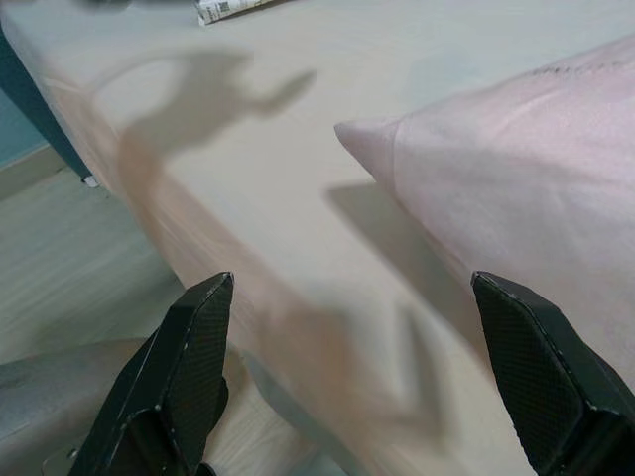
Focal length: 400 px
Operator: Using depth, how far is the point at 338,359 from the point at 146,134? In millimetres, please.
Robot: 221
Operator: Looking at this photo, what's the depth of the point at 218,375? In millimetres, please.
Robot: 95
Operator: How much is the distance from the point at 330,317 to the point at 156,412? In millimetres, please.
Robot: 145
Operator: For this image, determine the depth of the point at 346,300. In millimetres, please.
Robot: 207
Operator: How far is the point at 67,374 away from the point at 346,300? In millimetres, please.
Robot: 227
